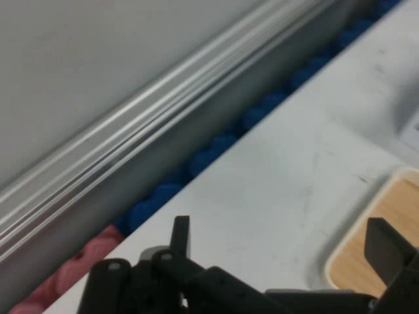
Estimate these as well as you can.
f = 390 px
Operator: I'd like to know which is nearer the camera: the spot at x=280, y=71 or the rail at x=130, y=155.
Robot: The rail at x=130, y=155
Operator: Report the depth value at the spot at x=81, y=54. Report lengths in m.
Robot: 0.504 metres
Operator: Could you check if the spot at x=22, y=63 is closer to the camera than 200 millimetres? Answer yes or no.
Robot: No
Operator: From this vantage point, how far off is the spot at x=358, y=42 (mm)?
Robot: 621 millimetres
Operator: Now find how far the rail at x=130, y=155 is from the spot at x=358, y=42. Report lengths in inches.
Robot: 15.6 inches
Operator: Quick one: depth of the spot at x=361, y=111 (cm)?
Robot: 55.4 centimetres
